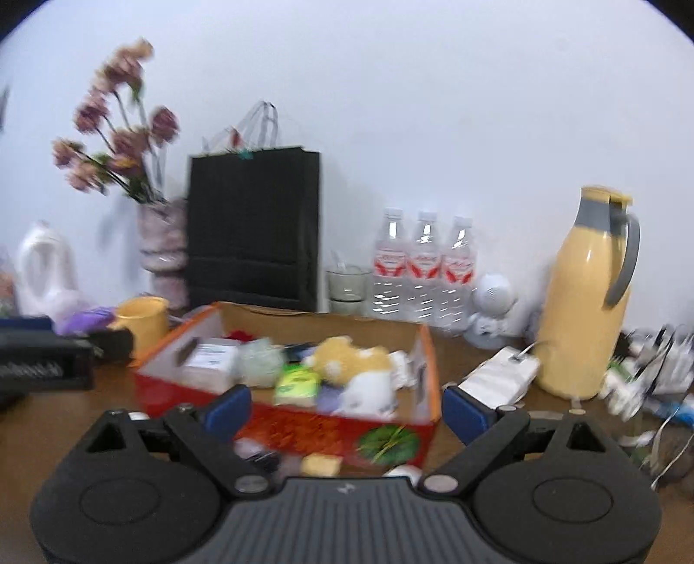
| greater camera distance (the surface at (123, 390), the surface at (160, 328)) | The surface at (160, 328). |
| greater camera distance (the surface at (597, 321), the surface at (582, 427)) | The surface at (597, 321). |
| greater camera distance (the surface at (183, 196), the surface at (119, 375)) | The surface at (183, 196). |
